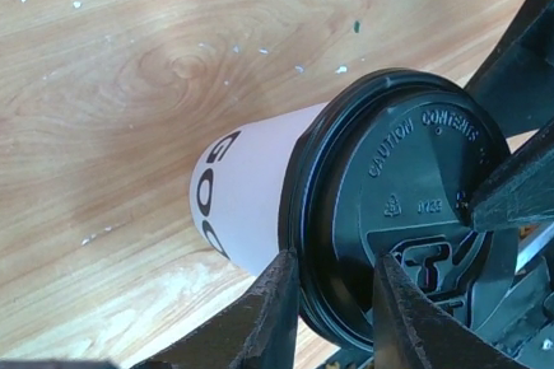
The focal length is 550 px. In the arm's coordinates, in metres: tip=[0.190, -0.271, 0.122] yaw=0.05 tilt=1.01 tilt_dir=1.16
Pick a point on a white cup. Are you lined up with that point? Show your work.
White cup: at (237, 178)
Where the gripper would land, going straight down: (334, 264)
Offset right in the image ~ -0.001 m
Offset up in the image ~ 0.023 m
Image right, in the arm's axes = (cos(yaw), sin(yaw)) = (cos(0.05), sin(0.05)) = (0.999, 0.050)
Image up, in the arm's axes = (-sin(yaw), cos(yaw)) = (-0.050, 0.999)
Move = offset right * image right + offset up * image up = -0.001 * (0.999, 0.050) + 0.023 * (-0.050, 0.999) = (-0.002, 0.023) m
New position = tip + move = (0.190, -0.271) + (-0.002, 0.023) = (0.188, -0.248) m
Distance to move = sqrt((-0.002)**2 + 0.023**2) = 0.023 m
Lined up (within 0.02 m)? 0.023 >= 0.02, so no
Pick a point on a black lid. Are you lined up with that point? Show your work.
Black lid: at (399, 150)
Where the gripper would land, going straight down: (334, 264)
Offset right in the image ~ 0.018 m
Offset up in the image ~ 0.032 m
Image right, in the arm's axes = (cos(yaw), sin(yaw)) = (cos(0.05), sin(0.05)) = (0.999, 0.050)
Image up, in the arm's axes = (-sin(yaw), cos(yaw)) = (-0.050, 0.999)
Move = offset right * image right + offset up * image up = 0.018 * (0.999, 0.050) + 0.032 * (-0.050, 0.999) = (0.016, 0.033) m
New position = tip + move = (0.190, -0.271) + (0.016, 0.033) = (0.206, -0.238) m
Distance to move = sqrt(0.016**2 + 0.033**2) = 0.037 m
Lined up (within 0.02 m)? 0.037 >= 0.02, so no
